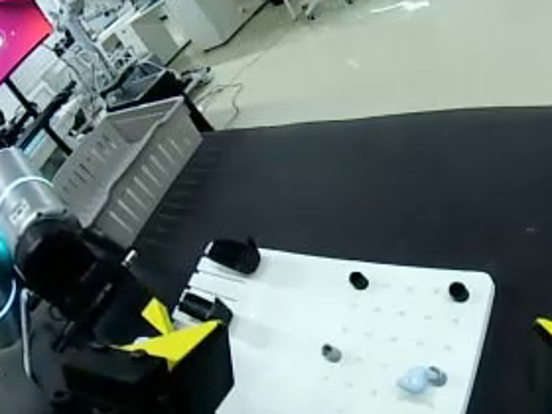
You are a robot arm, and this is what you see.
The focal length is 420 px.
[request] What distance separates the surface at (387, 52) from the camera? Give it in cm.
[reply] That's 208.8 centimeters.
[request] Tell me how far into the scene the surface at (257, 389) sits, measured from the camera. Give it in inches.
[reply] Somewhere near 12.1 inches.
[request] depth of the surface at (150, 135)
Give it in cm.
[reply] 57.4 centimeters, roughly.
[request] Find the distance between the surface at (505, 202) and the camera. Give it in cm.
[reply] 28.3 centimeters from the camera.
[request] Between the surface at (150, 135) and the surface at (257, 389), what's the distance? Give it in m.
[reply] Around 0.393 meters.
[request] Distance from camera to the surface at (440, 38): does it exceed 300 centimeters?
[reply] no
